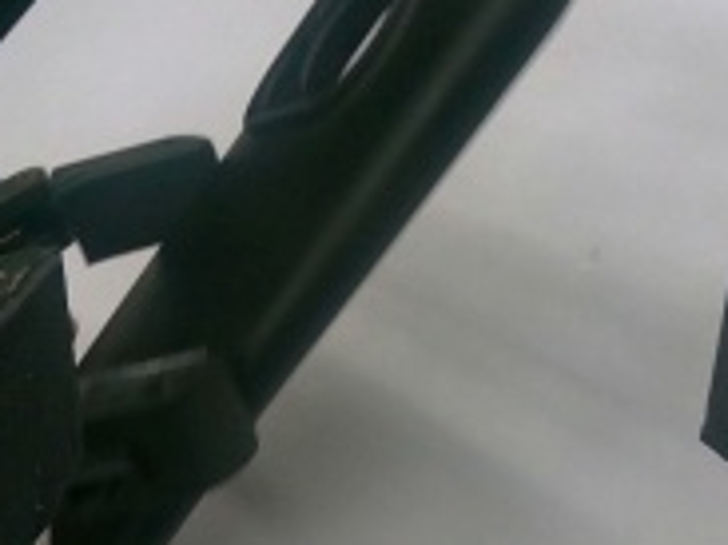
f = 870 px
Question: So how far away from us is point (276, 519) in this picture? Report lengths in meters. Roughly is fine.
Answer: Its depth is about 0.24 m.

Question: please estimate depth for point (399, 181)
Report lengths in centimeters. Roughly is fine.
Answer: Its depth is about 13 cm.

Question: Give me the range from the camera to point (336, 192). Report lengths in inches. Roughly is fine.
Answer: About 5 in from the camera.

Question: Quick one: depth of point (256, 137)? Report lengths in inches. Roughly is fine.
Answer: I'd estimate 7 in.

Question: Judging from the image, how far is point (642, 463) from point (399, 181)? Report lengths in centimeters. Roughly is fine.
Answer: Approximately 11 cm.

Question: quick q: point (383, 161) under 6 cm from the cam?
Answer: No

